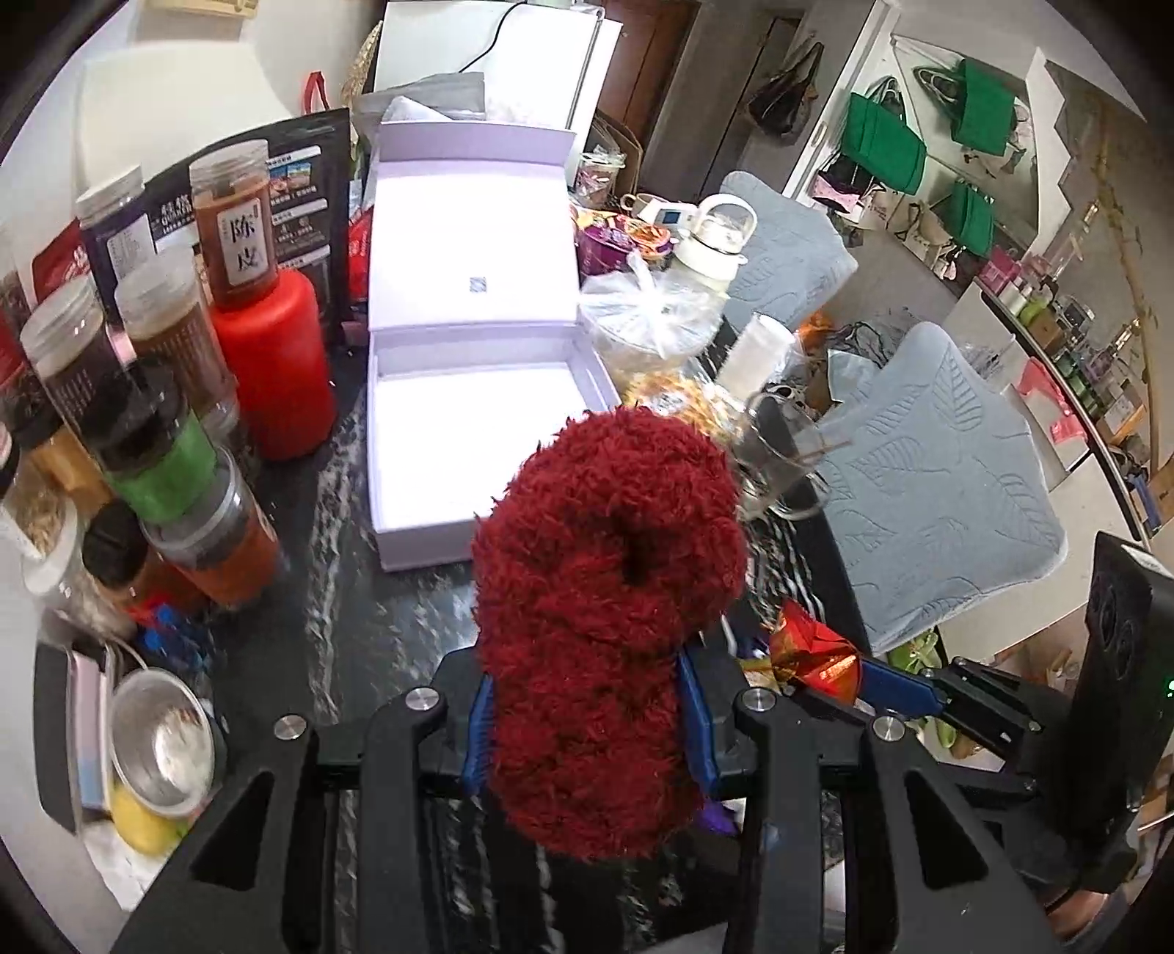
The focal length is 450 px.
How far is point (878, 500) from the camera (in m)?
0.600
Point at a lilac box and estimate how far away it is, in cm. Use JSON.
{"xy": [483, 362], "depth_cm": 46.1}
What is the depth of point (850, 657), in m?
0.147
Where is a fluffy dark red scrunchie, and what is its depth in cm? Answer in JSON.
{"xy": [613, 548], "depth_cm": 8.7}
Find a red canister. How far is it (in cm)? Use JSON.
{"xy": [271, 343], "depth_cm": 25.3}
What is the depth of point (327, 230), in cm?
31.2
